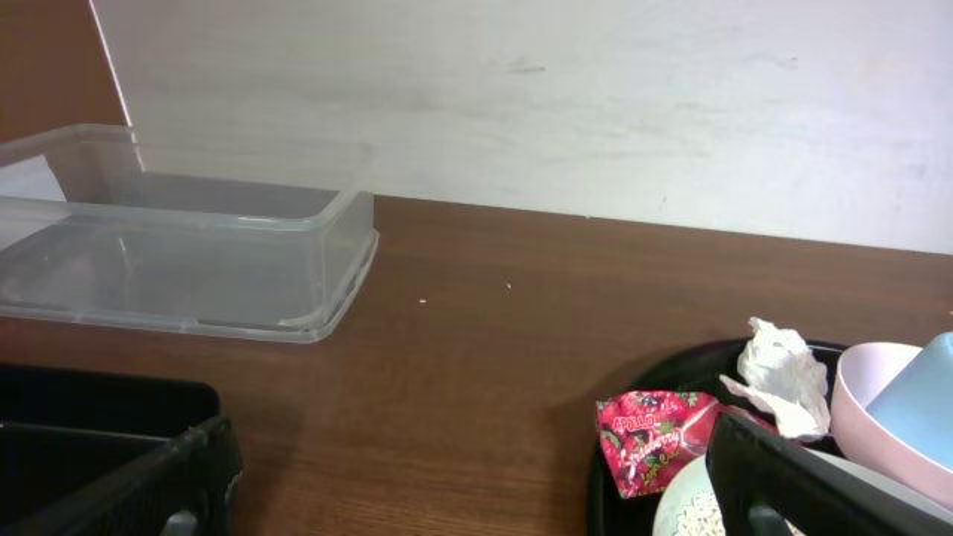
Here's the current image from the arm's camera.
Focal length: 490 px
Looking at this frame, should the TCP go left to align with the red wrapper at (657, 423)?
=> nope
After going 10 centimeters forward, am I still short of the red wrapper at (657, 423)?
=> yep
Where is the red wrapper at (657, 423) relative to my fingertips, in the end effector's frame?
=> 11.2 centimeters to the right, then 14.5 centimeters down, then 15.7 centimeters forward
